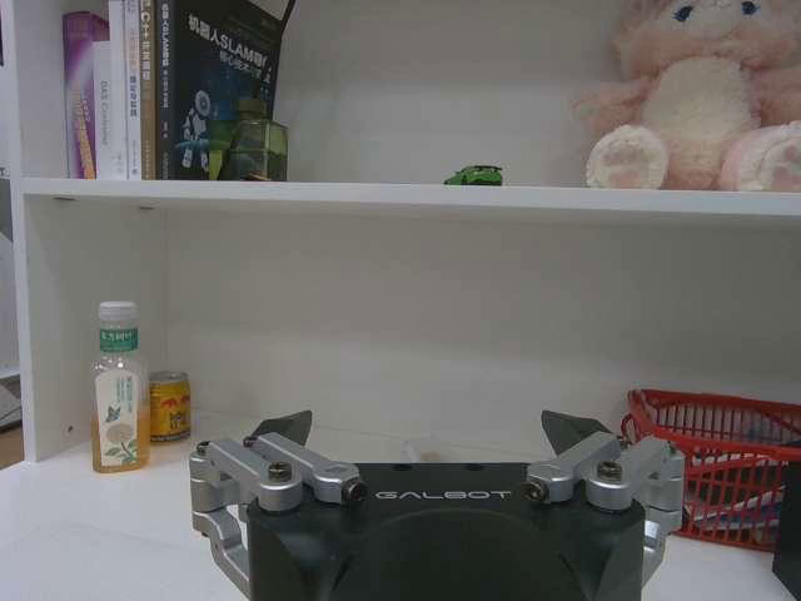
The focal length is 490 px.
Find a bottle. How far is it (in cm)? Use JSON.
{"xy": [120, 388], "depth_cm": 57.9}
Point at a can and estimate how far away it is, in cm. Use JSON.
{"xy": [169, 403], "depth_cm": 66.5}
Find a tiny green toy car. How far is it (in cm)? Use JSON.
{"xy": [473, 177], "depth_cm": 46.8}
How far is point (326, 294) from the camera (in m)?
0.749
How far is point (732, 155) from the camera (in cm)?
43.9
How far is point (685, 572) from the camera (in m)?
0.452
